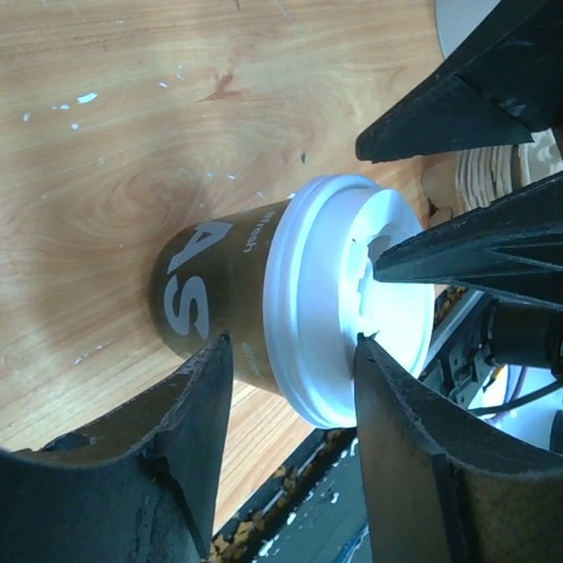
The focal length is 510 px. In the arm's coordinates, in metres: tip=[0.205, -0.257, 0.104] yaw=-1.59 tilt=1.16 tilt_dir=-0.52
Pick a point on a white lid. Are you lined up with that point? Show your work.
White lid: pixel (348, 217)
Going straight down, the gripper lands at: (292, 345)
Error right in the picture ≈ 0.012 m
Error up in the picture ≈ 0.038 m
Picture right, in the arm's axes = (cos(yaw), sin(yaw)) = (cos(-1.59), sin(-1.59)) = (-0.019, -1.000)
Picture up, in the arm's axes = (-sin(yaw), cos(yaw)) = (1.000, -0.019)
Move = error right · picture right + error up · picture up = 0.012 · (-0.019, -1.000) + 0.038 · (1.000, -0.019) = (0.038, -0.013) m
Target = tip + move = (0.205, -0.257) + (0.038, -0.013) = (0.243, -0.270) m
Length of the move = √(0.038² + (-0.013)²) = 0.040 m
Lined up (within 0.02 m)? 0.040 ≥ 0.02, so no
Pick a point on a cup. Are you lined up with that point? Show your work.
Cup: pixel (297, 321)
Going straight down, the gripper lands at: (292, 345)
Error right in the picture ≈ -0.002 m
Error up in the picture ≈ 0.007 m
Picture right, in the arm's axes = (cos(yaw), sin(yaw)) = (cos(-1.59), sin(-1.59)) = (-0.019, -1.000)
Picture up, in the arm's axes = (-sin(yaw), cos(yaw)) = (1.000, -0.019)
Move = error right · picture right + error up · picture up = -0.002 · (-0.019, -1.000) + 0.007 · (1.000, -0.019) = (0.007, 0.002) m
Target = tip + move = (0.205, -0.257) + (0.007, 0.002) = (0.212, -0.255) m
Length of the move = √(0.007² + 0.002²) = 0.007 m
Lined up (within 0.02 m)? 0.007 < 0.02, so yes
